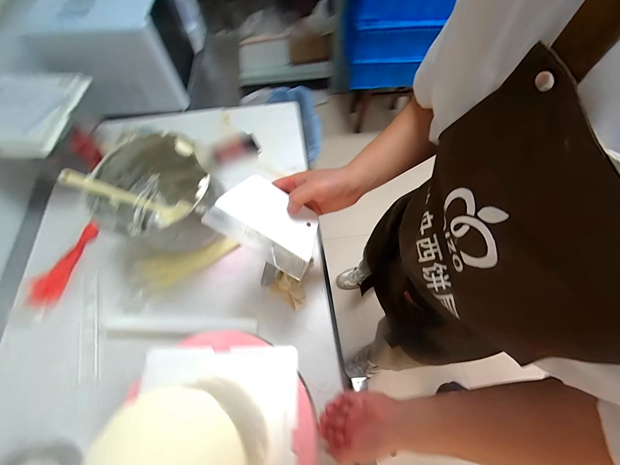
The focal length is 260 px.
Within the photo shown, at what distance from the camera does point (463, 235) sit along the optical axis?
11.57 inches

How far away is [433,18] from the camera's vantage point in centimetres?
115.5

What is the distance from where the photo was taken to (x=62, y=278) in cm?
58.7

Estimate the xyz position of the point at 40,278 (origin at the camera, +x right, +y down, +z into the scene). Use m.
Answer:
(-0.597, 0.101, 0.578)

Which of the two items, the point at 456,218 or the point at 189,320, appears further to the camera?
the point at 189,320

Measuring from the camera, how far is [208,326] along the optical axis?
0.54m

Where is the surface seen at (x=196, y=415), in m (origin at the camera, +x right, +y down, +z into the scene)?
(-0.124, 0.200, 0.285)

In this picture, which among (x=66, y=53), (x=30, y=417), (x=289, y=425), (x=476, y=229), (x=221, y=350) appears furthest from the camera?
(x=66, y=53)

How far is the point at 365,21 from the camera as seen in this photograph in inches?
43.77

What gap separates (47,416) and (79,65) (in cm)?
78.4

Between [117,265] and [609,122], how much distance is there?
2.478ft

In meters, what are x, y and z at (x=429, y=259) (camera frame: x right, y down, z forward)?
(0.163, 0.036, 0.356)

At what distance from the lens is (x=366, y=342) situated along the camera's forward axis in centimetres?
134.9

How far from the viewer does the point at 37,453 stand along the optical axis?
470mm

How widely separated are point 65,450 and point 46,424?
62 millimetres

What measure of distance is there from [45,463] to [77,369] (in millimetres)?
149

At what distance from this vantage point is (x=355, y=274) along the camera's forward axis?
1.38 metres

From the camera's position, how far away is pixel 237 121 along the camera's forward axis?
89.8cm

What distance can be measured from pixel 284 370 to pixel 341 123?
1.98 m

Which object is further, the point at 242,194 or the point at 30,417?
the point at 30,417

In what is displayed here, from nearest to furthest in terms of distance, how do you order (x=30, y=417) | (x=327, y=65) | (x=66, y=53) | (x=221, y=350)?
(x=221, y=350) < (x=30, y=417) < (x=66, y=53) < (x=327, y=65)

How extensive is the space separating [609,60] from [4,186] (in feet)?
3.29
